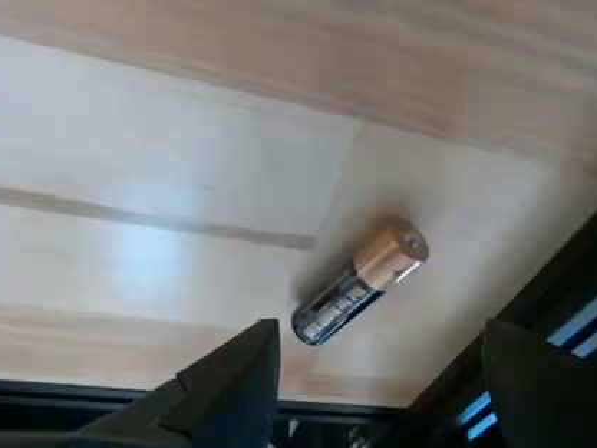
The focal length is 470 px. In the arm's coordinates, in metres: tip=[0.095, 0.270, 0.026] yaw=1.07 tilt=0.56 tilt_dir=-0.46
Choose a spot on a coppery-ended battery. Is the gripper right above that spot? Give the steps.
Coppery-ended battery: pixel (392, 253)
Where the gripper would land: (376, 259)
Gap right in the picture ≈ 0.004 m
Gap up in the picture ≈ 0.002 m
Picture right, in the arm's axes = (cos(yaw), sin(yaw)) = (cos(1.07), sin(1.07)) = (0.480, 0.877)
Picture up, in the arm's axes = (-sin(yaw), cos(yaw)) = (-0.877, 0.480)
Move = gap right * picture right + gap up * picture up = 0.004 * (0.480, 0.877) + 0.002 * (-0.877, 0.480) = (0.000, 0.004) m
New position = tip + move = (0.095, 0.270) + (0.000, 0.004) = (0.095, 0.274) m
Length of the move = sqrt(0.000^2 + 0.004^2) = 0.004 m
Lined up (within 0.02 m)? 0.004 < 0.02, so yes
